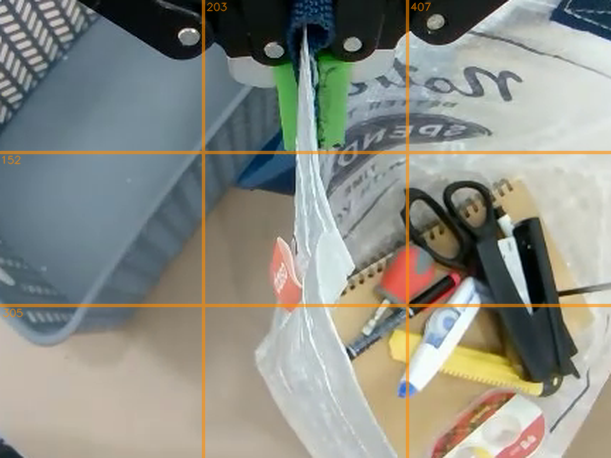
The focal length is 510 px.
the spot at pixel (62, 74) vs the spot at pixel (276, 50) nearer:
the spot at pixel (276, 50)
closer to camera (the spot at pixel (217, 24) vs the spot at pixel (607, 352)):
the spot at pixel (217, 24)
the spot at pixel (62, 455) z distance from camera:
0.361 m
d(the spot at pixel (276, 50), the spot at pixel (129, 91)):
0.343 m
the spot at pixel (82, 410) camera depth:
0.369 m
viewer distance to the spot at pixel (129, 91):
0.407 m
